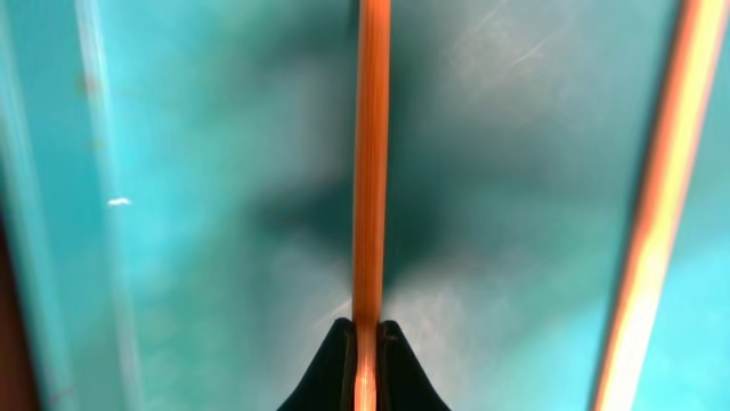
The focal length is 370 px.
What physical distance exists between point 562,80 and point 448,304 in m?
0.064

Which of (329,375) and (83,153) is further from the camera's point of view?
(83,153)

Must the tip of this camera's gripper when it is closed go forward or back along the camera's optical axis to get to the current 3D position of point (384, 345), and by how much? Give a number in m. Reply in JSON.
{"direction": "back", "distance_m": 0.017}

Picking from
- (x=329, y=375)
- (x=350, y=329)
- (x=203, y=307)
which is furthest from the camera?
(x=203, y=307)

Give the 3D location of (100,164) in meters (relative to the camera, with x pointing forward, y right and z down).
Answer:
(0.103, -0.074, -0.012)

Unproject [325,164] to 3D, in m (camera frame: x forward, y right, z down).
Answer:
(0.096, -0.010, -0.011)

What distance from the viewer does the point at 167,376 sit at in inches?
4.79

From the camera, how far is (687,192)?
9.1 centimetres

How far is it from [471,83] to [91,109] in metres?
0.099

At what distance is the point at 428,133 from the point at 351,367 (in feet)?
0.185

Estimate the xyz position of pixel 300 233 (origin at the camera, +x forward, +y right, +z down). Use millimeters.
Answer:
(101, -18, 7)

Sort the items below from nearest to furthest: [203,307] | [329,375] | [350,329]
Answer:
[329,375]
[350,329]
[203,307]

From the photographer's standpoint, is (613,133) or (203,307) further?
(203,307)

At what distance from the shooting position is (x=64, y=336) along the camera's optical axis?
4.78 inches

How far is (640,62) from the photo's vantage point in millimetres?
84

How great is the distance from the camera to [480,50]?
0.281 ft

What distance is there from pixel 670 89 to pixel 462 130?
0.157 ft

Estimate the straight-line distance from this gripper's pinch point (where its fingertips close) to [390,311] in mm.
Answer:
14

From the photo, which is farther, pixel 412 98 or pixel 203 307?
pixel 203 307

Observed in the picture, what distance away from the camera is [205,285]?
0.355ft

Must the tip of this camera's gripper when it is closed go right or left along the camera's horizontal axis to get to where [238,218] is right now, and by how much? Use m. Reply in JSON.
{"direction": "left", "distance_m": 0.034}

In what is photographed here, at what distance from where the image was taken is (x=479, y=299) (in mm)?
103

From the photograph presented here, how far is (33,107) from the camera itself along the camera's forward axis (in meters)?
0.099

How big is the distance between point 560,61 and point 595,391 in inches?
3.70

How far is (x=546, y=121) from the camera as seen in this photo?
0.089 meters

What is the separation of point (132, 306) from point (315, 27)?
0.326 ft

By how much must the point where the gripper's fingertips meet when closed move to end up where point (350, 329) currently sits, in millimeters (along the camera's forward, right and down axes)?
(-9, -3, -5)
